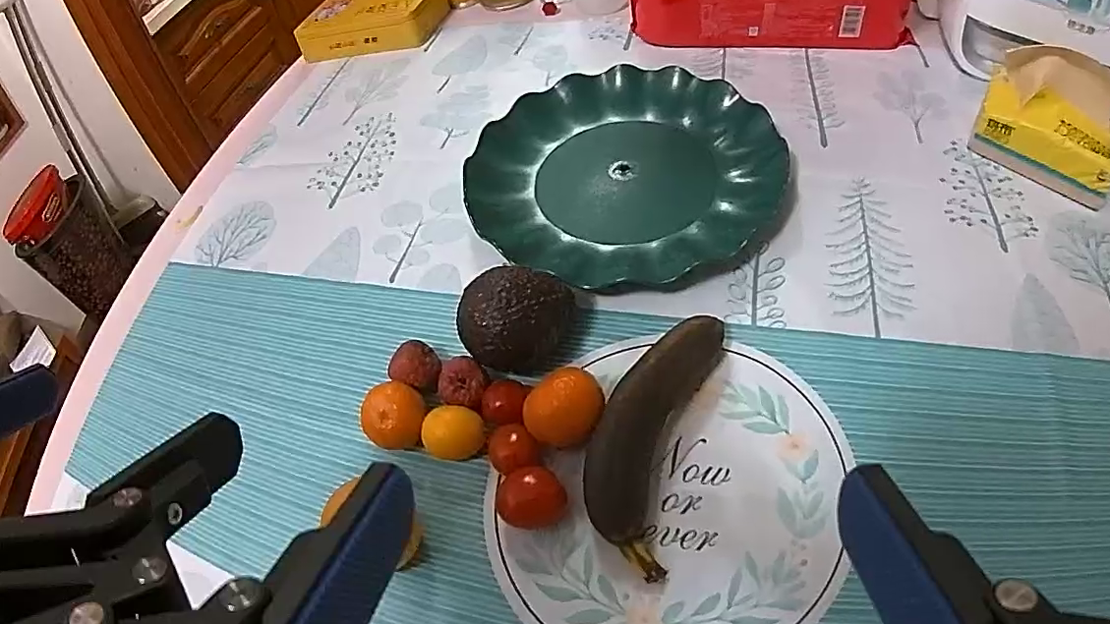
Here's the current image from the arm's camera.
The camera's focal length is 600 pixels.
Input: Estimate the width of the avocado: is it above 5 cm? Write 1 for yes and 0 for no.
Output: 1
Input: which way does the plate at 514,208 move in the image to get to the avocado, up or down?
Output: Down.
